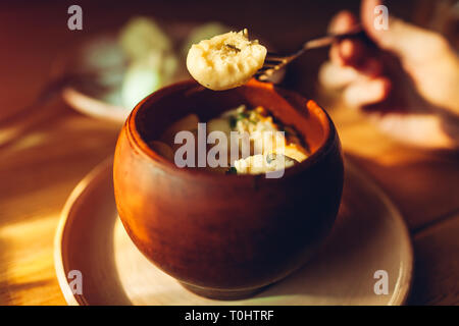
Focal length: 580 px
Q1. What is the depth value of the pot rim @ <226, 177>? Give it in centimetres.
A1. 27

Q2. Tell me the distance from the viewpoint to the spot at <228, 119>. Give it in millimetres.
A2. 354

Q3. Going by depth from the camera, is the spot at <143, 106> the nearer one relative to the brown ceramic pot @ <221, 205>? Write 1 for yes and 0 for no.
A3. 0

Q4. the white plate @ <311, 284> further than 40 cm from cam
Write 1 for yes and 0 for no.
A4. 0

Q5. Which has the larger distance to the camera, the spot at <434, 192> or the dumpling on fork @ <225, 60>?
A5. spot at <434, 192>

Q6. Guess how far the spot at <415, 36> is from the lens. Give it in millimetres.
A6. 471

